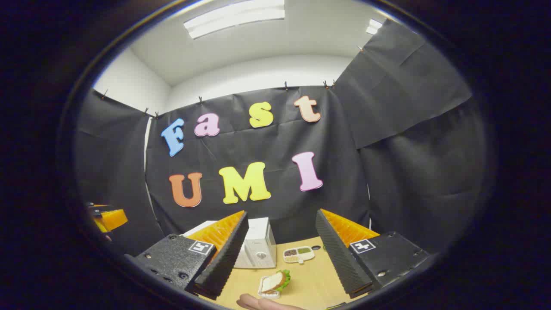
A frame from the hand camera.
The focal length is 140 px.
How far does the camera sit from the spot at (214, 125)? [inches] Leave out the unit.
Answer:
40.7
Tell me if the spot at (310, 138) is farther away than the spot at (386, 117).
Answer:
Yes
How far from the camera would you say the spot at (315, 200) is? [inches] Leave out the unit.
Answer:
36.9
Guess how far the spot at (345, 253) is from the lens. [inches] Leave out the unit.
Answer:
2.5
